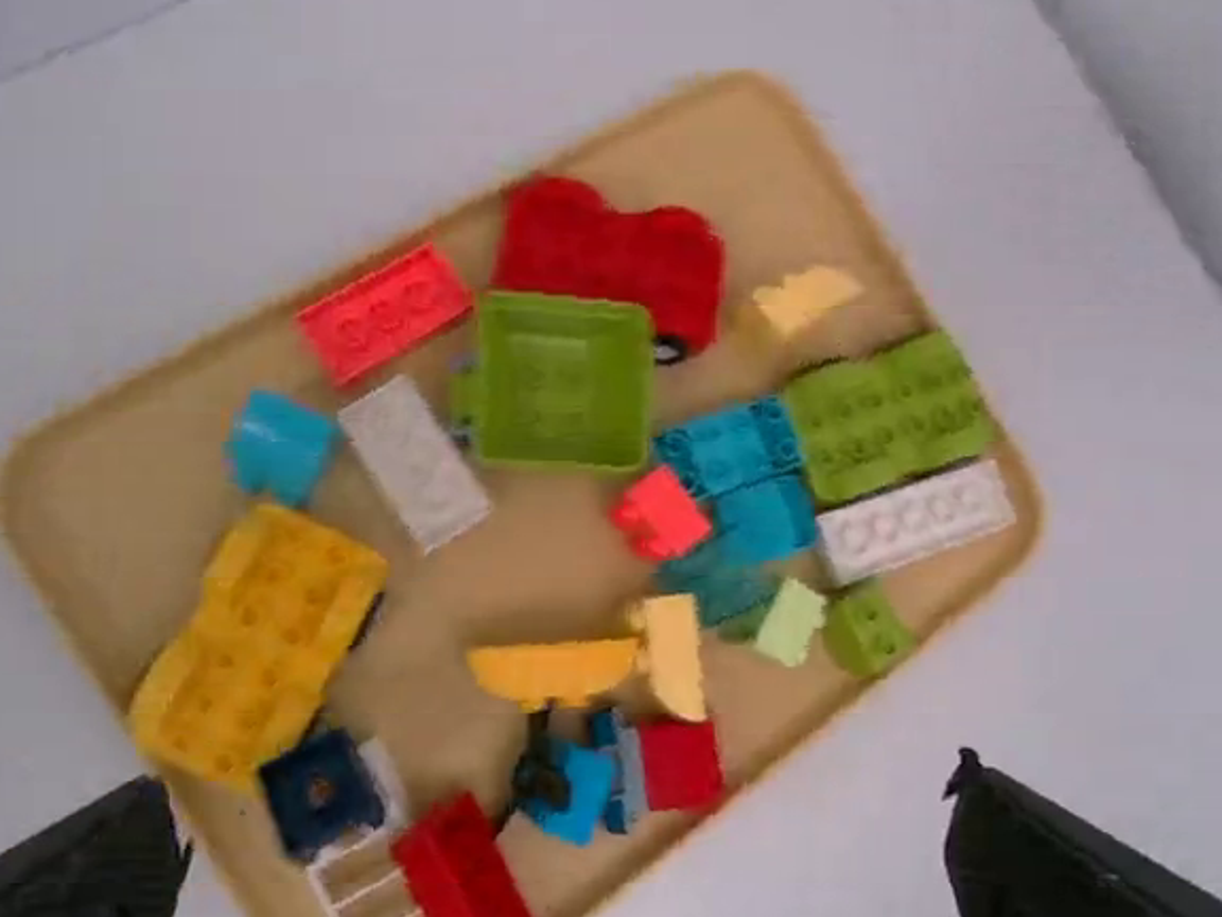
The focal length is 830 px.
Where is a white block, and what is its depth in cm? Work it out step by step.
Location: (885, 531)
Opposite edges: (903, 489), (926, 557)
Span in pixels = √((926 − 903)² + (557 − 489)²) = 72 px
Physical span ≈ 3.2 cm
Distance = focal length × physical span / span in pixels = 830 × 3.2 / 72 = 36.9 cm
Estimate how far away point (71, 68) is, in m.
0.328
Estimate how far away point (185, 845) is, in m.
0.294
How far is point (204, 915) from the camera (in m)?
0.299
